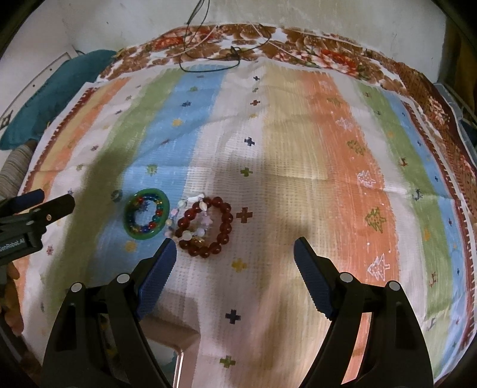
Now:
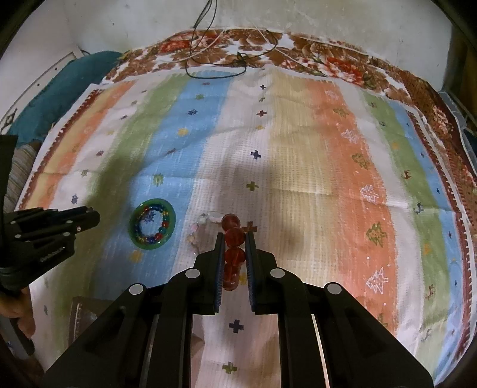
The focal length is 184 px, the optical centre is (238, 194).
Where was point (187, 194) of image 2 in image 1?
[181, 182]
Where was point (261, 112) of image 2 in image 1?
[255, 102]
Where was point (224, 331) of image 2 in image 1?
[220, 322]
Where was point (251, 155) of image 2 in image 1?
[245, 142]
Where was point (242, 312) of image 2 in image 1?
[239, 301]
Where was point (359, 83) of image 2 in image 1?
[353, 74]
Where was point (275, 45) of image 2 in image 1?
[268, 38]
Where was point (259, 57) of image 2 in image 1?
[253, 51]
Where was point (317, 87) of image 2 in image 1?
[311, 78]
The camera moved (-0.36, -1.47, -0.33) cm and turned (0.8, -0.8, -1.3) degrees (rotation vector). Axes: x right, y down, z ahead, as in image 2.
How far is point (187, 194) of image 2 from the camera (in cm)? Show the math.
In image 1: (181, 182)
Lens distortion: small
Without the rotation = (181, 182) rotated by (-0.8, 0.8, 1.3) degrees = (184, 183)
Disparity in y = 183 - 194 = -11 px
Pixels from centre = 183 - 194 = -11 px
Depth = (focal length * move down - pixels from centre * move ahead) / disparity = (184 * (-1.47) - (-11) * (-0.33)) / (-11) = (-270.48 - 3.63) / (-11) = -274.11 / (-11) = 24.9 cm
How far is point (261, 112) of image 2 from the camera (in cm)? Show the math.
In image 1: (255, 102)
Lens distortion: too large to triangulate
Estimated depth: about 32.7 cm
